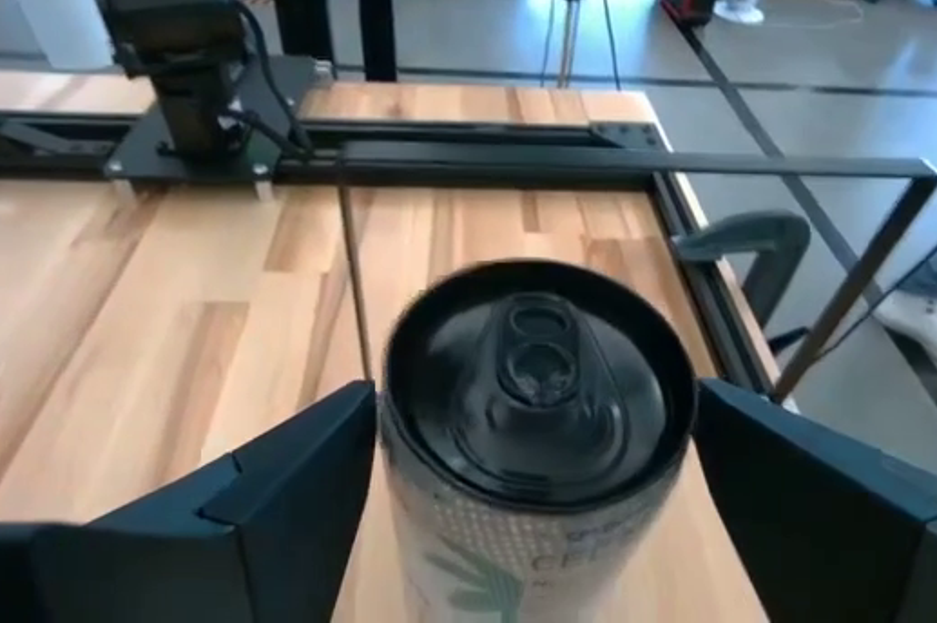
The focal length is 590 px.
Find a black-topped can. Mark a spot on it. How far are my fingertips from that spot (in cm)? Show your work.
Where the fingertips would meet: at (543, 400), depth ≈ 10.9 cm
Black-topped can: at (537, 413), depth ≈ 9.4 cm
Ahead = object depth − fingertip depth = 9.4 − 10.9 = -1.5 cm
Right of the fingertips ≈ -0.2 cm
Down from the fingertips ≈ 0.0 cm
Straight-line distance = √(ahead² + right² + down²) = √((-1.5)² + (-0.2)² + 0.0²) = 1.5 cm
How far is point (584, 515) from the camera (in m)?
0.088
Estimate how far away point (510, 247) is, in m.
0.437
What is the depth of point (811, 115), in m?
2.447
